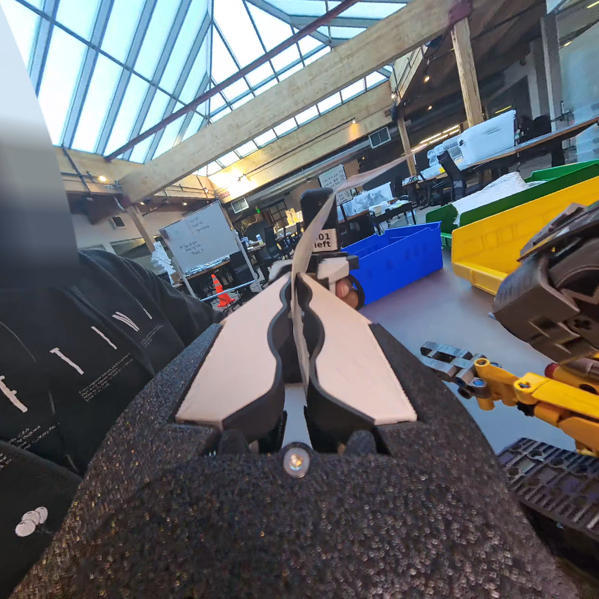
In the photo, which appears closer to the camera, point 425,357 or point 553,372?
point 553,372

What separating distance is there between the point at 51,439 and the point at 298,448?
245mm

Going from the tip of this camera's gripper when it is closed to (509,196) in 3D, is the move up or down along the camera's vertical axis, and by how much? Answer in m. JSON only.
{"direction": "up", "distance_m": 0.194}

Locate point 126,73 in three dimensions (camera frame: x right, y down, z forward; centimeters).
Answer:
(-308.6, -403.3, 448.4)

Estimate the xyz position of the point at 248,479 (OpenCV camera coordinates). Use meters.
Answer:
(-0.010, 0.035, 0.049)

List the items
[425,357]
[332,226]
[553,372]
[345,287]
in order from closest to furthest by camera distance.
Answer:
[553,372] < [425,357] < [345,287] < [332,226]

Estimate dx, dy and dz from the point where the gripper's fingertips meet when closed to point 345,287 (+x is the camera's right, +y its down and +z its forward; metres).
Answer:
(0.053, 0.001, 0.137)

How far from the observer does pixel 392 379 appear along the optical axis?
0.074m

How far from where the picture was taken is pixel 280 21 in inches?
193.66

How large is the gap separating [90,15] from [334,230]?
604.3 cm

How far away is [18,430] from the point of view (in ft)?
0.598

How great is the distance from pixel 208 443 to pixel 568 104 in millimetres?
6933

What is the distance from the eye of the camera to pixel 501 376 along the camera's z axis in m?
0.130

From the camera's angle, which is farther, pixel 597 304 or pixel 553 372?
pixel 553 372

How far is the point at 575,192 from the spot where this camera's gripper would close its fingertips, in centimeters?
51.5

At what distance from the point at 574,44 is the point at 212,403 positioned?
6774 millimetres

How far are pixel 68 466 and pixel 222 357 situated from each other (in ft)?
0.713

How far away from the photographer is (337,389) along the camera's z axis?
0.071 metres

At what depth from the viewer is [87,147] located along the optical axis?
481.6cm

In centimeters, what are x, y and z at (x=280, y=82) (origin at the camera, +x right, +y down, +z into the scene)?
(-33.4, -384.3, 445.1)

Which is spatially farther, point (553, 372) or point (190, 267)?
point (190, 267)

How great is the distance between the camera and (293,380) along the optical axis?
0.375 meters

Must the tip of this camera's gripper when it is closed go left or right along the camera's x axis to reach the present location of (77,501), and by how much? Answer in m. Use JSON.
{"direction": "left", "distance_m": 0.043}

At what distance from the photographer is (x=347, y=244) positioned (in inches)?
133.08

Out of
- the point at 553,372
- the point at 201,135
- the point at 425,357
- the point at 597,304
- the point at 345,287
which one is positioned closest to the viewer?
the point at 597,304

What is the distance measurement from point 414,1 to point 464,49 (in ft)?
3.518

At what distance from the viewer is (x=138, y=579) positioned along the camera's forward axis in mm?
38
